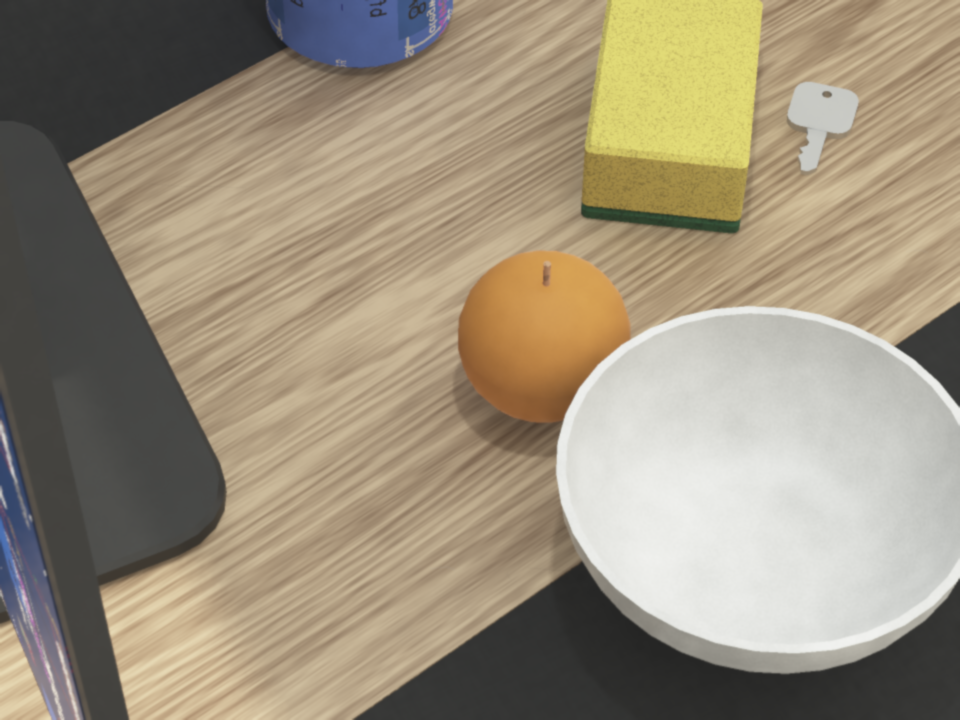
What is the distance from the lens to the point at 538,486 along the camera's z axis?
77.0 centimetres

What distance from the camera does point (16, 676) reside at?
720mm

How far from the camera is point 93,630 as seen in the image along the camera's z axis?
17.96 inches

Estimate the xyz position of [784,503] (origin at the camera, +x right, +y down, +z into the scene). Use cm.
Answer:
(10.4, 4.9, 76.1)

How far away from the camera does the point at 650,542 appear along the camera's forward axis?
74.9cm

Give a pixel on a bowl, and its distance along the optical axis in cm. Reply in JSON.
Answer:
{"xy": [765, 488], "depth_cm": 76.5}

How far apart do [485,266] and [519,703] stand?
18.8 cm

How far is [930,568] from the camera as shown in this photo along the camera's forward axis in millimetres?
721

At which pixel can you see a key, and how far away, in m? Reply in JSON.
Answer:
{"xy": [820, 118], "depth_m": 0.880}

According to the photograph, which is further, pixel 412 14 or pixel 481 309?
pixel 412 14

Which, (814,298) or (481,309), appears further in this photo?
(814,298)

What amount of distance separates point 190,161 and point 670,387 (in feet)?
0.733

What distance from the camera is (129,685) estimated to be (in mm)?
719

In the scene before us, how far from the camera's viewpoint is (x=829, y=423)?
767 mm

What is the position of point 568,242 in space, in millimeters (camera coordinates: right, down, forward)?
(33, -44, 842)

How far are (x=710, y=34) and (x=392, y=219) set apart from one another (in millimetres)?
142

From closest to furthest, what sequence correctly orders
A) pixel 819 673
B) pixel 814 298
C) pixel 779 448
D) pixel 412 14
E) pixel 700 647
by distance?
pixel 700 647 → pixel 819 673 → pixel 779 448 → pixel 814 298 → pixel 412 14

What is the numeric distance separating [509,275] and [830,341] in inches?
4.39

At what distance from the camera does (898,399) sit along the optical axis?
0.751 m
